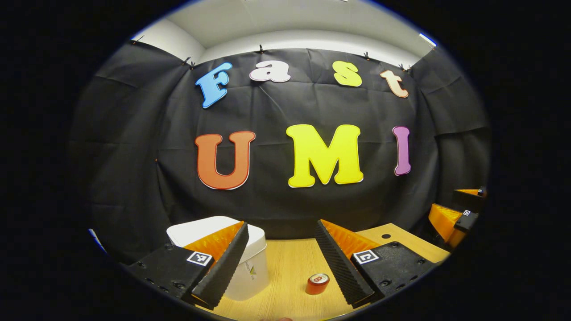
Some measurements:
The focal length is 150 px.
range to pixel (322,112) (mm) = 618
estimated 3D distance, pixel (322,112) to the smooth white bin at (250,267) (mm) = 714
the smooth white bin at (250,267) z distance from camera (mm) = 233
